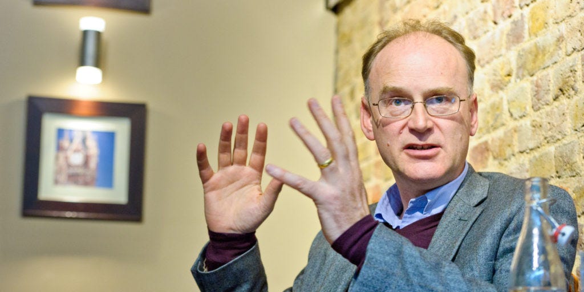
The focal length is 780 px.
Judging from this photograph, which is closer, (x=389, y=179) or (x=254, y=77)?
(x=389, y=179)

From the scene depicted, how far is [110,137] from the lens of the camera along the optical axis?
14.0 ft

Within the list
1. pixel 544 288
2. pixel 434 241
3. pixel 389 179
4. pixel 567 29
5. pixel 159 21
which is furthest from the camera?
pixel 159 21

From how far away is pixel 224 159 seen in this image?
6.77 ft

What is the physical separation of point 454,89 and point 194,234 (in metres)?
2.50

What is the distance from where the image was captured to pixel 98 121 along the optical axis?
4262 mm

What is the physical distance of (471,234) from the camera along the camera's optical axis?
1.82 meters

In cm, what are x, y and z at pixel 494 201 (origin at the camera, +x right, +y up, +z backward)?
(49, -13, -188)

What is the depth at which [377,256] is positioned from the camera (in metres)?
1.42

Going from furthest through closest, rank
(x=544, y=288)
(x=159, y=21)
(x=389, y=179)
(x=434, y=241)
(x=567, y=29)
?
(x=159, y=21) > (x=389, y=179) > (x=567, y=29) > (x=434, y=241) > (x=544, y=288)

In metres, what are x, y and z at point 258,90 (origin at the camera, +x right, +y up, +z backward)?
(-0.19, 0.32, -4.48)

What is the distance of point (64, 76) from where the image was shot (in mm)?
4285

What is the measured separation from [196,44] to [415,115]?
2652 millimetres

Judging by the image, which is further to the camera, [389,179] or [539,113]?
[389,179]

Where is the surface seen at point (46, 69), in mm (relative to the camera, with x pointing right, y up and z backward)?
(-1344, 417, -4273)

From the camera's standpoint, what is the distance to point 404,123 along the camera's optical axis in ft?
6.77

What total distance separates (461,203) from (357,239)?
0.57 meters

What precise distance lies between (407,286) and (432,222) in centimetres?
60

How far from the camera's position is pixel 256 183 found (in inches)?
80.9

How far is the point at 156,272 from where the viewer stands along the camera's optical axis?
13.7ft

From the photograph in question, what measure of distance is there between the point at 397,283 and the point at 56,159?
3142 mm

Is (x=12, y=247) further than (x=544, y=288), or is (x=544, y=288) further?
(x=12, y=247)

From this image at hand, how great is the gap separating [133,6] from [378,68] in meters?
2.55
